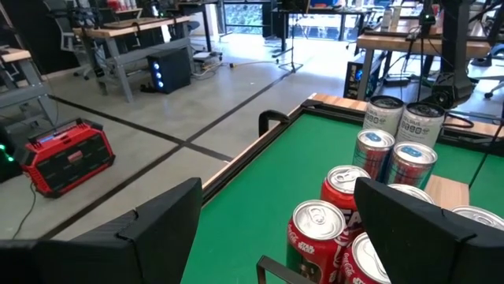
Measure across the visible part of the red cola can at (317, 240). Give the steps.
True size ≈ 5.9 cm
Edges: (287, 231), (343, 249)
Size in the image = √((343 − 287)² + (249 − 231)²) = 59 px
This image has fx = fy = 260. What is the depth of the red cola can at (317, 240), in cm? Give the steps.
Depth = focal length × true size ÷ size in the image = 260 × 5.9 ÷ 59 = 26.0 cm
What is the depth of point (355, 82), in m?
2.606
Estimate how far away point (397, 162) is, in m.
0.350
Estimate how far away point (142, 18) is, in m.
3.604
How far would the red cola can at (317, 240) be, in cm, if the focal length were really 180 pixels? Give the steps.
Depth = focal length × true size ÷ size in the image = 180 × 5.9 ÷ 59 = 18.0 cm
